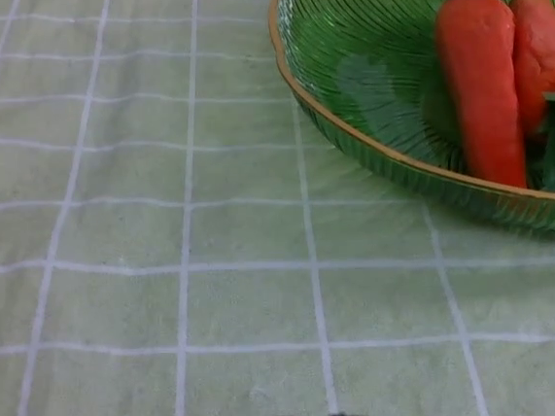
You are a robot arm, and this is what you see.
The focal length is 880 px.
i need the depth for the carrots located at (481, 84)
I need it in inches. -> 14.4 in
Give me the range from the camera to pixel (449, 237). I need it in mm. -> 336 mm
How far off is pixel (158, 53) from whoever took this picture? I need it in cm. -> 44.2 cm
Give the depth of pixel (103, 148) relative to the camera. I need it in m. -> 0.376 m
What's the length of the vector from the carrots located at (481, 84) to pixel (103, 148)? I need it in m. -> 0.160 m
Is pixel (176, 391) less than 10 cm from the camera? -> no
